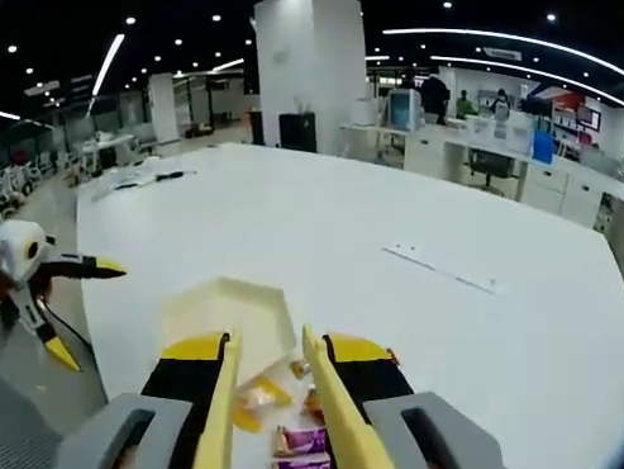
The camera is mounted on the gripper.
Prompt: Estimate how far from the lens the spot at pixel 479,70 is. Answer in a sentence.
Response: The spot at pixel 479,70 lies at roughly 4673 millimeters from the camera.

Prompt: Is it the case that the spot at pixel 194,303 is closer to the camera than the spot at pixel 86,408?
Response: no

Prompt: What is the direct line distance between the spot at pixel 284,24 and the spot at pixel 391,171? Answer in a sentence.
Response: Measured in 3D, the distance from the spot at pixel 284,24 to the spot at pixel 391,171 is 2711 millimeters.

Prompt: I want to know how far the spot at pixel 255,169 is from the camera. Answer in a sentence.
Response: Seen from the camera, the spot at pixel 255,169 lies at a depth of 1190 millimeters.

